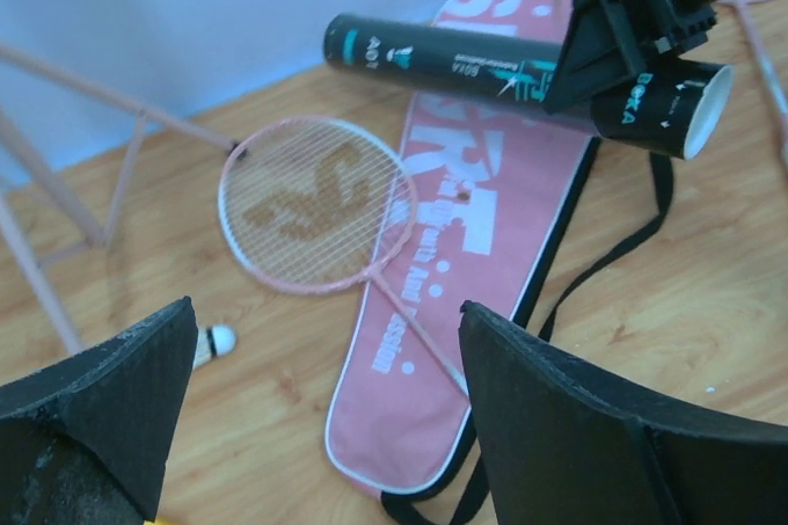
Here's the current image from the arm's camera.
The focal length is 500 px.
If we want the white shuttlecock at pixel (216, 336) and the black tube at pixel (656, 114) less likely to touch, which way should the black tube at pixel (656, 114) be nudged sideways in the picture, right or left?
right
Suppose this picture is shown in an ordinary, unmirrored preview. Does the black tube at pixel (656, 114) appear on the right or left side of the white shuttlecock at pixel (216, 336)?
right
